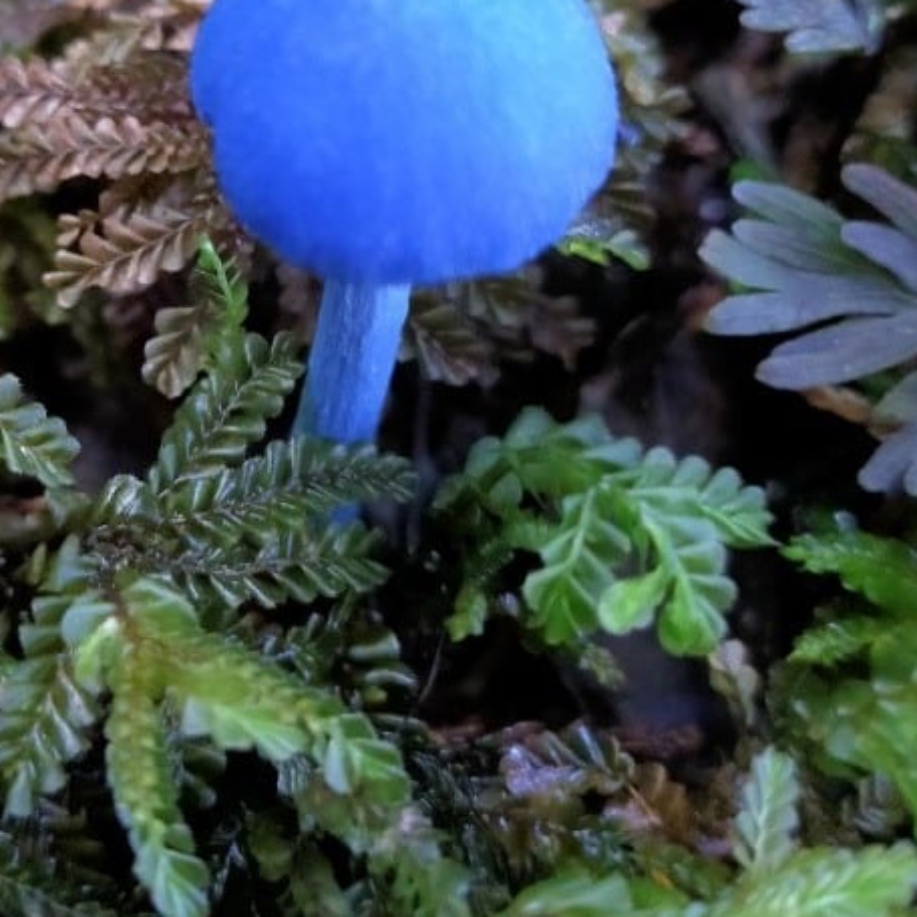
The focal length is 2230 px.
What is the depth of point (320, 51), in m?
0.127
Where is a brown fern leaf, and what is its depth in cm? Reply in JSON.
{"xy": [75, 125], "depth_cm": 16.8}
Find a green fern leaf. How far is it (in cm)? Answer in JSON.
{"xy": [604, 531], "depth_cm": 15.4}
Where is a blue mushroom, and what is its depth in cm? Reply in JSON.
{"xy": [401, 109], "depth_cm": 12.7}
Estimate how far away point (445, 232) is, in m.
0.130
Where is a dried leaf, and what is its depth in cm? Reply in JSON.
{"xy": [133, 238], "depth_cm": 16.4}
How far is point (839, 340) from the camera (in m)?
0.157
